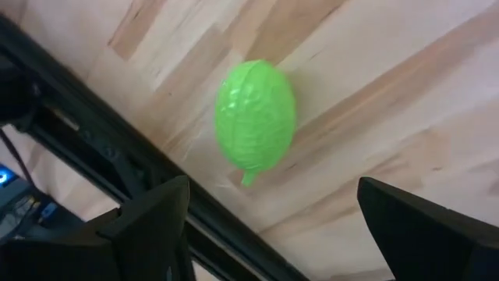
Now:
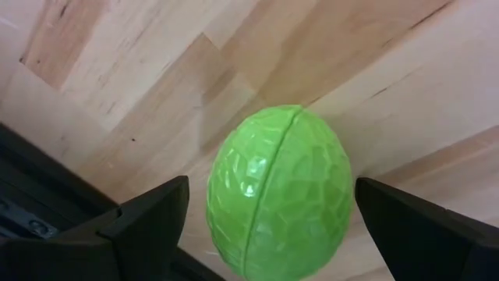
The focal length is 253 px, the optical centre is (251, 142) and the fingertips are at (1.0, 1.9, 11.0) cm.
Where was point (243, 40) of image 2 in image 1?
[237, 26]
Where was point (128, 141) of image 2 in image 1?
[166, 95]
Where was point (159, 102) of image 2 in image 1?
[187, 67]
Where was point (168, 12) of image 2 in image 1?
[195, 12]
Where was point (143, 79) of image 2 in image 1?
[179, 53]
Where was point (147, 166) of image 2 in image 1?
[177, 114]
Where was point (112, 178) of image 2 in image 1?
[154, 127]
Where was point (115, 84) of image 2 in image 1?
[162, 57]
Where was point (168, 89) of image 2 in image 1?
[193, 58]
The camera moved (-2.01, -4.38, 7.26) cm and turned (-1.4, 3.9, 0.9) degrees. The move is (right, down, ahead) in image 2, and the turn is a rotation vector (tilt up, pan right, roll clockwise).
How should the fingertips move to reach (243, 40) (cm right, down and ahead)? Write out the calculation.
Match in image 1: (237, 26)
Lens distortion: small
With the camera's turn undone = (237, 26) rotated by (1.4, -3.9, -0.9) degrees = (217, 18)
Shift in x = 217 − 243 = -26 px
Pixels from centre = 217 − 251 = -34 px
Depth = (focal length × move right − pixels from centre × move ahead) ÷ shift = (253 × (-2.01) − (-34) × 7.26) ÷ (-26) = (-508.53 − (-246.84)) ÷ (-26) = -261.69 ÷ (-26) = 10.1 cm
Right of the camera = (x − centre x) × depth ÷ focal length = (243 − 251) × 10.1 ÷ 253 = -0.3 cm
Down from the camera = (y − centre y) × depth ÷ focal length = (40 − 142) × 10.1 ÷ 253 = -4.1 cm
Offset = (right, down, depth) − fingertips = (-0.3, -4.1, 10.1) − (1.0, 1.9, 11.0) = (-1.3, -6.0, -0.9) cm
Would closing now pinch that exact spot? no
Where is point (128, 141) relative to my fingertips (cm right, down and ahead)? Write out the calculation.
Match in image 1: (166, 95)
Lens distortion: small
With the camera's turn undone = (166, 95) rotated by (1.4, -3.9, -0.9) degrees = (145, 89)
Shift in y = 89 − 141 = -52 px
Pixels from centre = 89 − 142 = -53 px
Depth = (focal length × move down − pixels from centre × move ahead) ÷ shift = (253 × (-4.38) − (-53) × 7.26) ÷ (-52) = (-1108.14 − (-384.78)) ÷ (-52) = -723.36 ÷ (-52) = 13.9 cm
Right of the camera = (x − centre x) × depth ÷ focal length = (128 − 251) × 13.9 ÷ 253 = -6.8 cm
Down from the camera = (y − centre y) × depth ÷ focal length = (141 − 142) × 13.9 ÷ 253 = -0.1 cm
Offset = (right, down, depth) − fingertips = (-6.8, -0.1, 13.9) − (1.0, 1.9, 11.0) = (-7.8, -2.0, 2.9) cm
Would closing now pinch that exact spot? no
